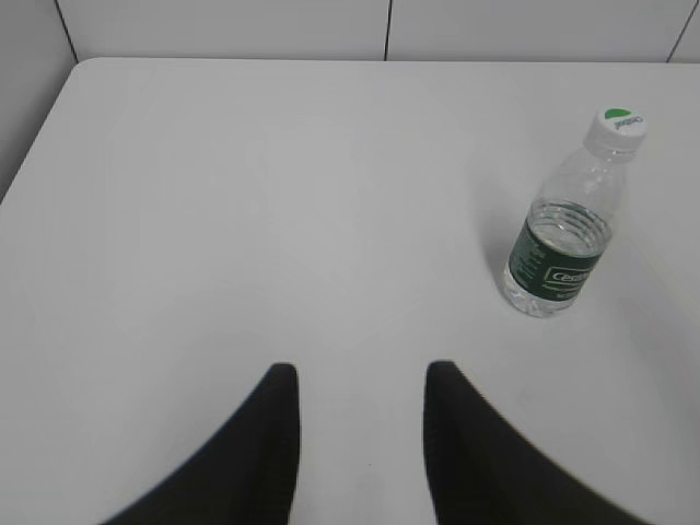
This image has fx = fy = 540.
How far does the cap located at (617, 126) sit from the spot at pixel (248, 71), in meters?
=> 0.495
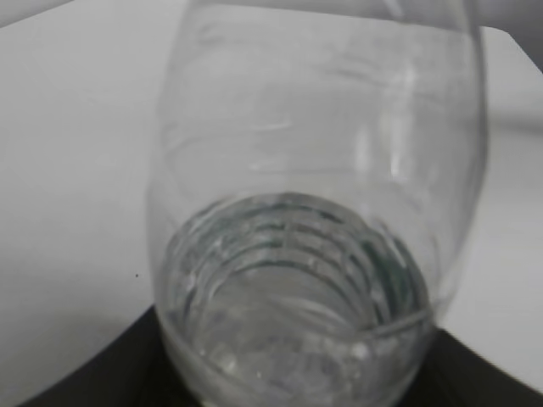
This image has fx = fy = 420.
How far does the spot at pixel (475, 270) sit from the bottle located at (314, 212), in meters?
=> 0.088
